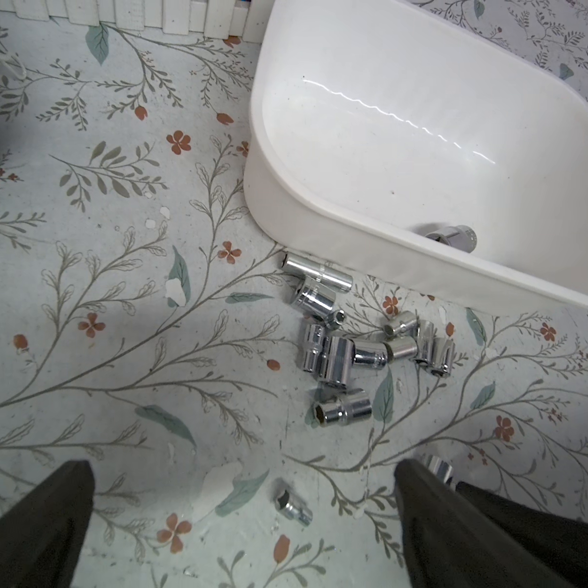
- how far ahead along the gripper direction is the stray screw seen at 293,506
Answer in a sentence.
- For the fingertips to be even with the stray screw seen at 293,506, the arm must advance 1.5 in.
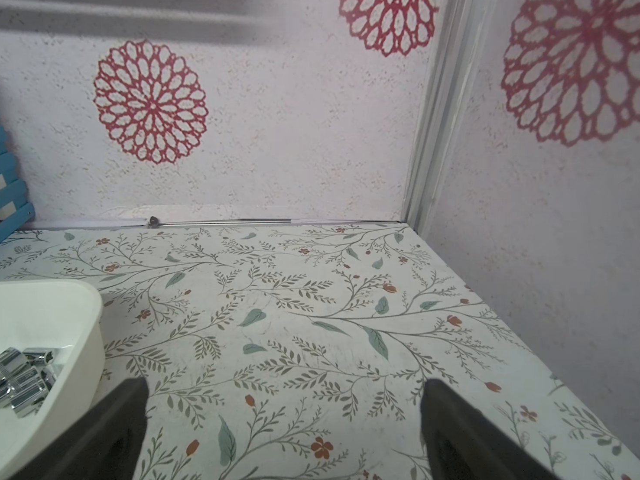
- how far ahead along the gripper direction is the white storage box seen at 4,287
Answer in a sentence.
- For the fingertips to be even with the white storage box seen at 4,287, the arm must advance 5.5 in.
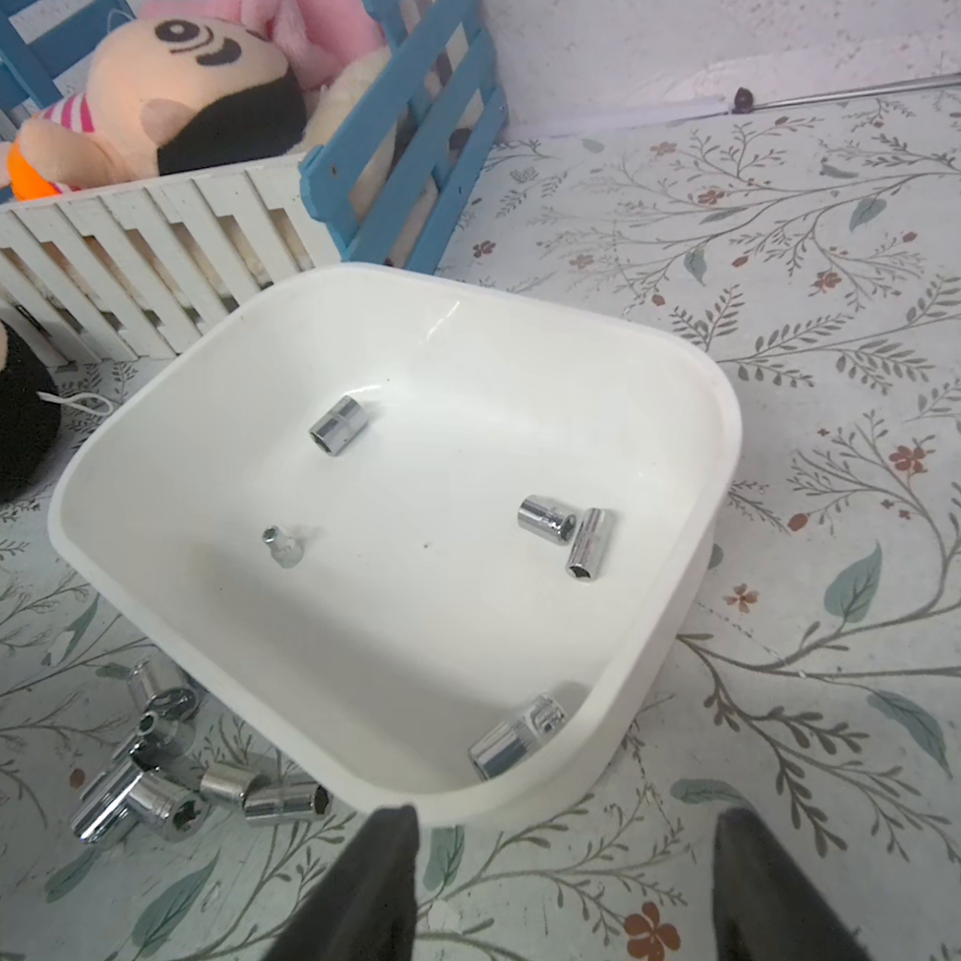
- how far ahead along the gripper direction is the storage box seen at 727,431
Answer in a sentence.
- For the fingertips to be even with the storage box seen at 727,431, the arm must advance 4.3 in.
